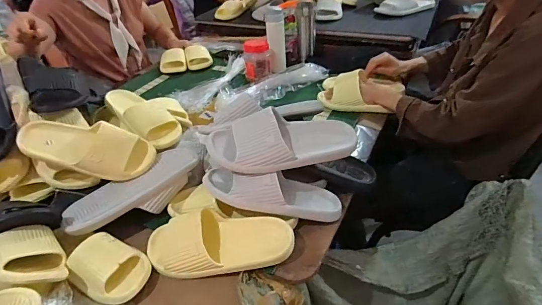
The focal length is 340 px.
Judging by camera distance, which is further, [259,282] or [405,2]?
[405,2]

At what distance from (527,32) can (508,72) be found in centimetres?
8.5

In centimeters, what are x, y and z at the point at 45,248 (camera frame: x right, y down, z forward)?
(-37.2, 15.8, 56.3)

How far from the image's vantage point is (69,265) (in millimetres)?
574

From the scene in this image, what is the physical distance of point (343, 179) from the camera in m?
0.726

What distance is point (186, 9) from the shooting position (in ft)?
7.156

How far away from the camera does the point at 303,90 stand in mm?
1092

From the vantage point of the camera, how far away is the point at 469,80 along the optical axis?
0.827 meters

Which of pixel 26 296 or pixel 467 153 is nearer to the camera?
pixel 26 296

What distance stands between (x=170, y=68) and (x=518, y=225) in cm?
120.5

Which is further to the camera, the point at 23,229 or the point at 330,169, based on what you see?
the point at 330,169

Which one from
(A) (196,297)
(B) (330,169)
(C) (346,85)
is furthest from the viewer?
(C) (346,85)

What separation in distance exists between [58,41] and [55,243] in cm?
93.7

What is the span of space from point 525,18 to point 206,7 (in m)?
1.773

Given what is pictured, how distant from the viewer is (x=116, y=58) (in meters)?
1.361

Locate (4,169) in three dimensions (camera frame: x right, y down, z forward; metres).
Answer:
(-0.567, 0.036, 0.725)

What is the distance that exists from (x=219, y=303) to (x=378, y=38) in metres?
1.114

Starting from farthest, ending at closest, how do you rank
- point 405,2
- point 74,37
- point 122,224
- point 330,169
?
point 405,2, point 74,37, point 122,224, point 330,169

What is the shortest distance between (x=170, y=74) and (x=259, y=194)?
89.3 centimetres

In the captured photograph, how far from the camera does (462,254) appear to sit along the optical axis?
0.752 meters

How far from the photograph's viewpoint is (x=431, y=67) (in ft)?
3.691

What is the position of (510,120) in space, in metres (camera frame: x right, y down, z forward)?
(0.564, -0.075, 0.802)

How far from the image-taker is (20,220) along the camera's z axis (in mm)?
589
